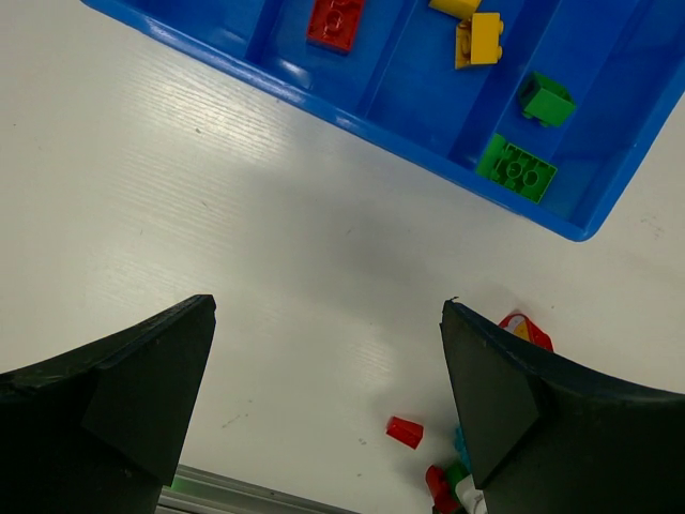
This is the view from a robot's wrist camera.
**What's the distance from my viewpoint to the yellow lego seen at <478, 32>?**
11.1 in.

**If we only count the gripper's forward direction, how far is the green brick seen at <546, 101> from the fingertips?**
7.8 in.

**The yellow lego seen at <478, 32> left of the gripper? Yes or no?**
No.

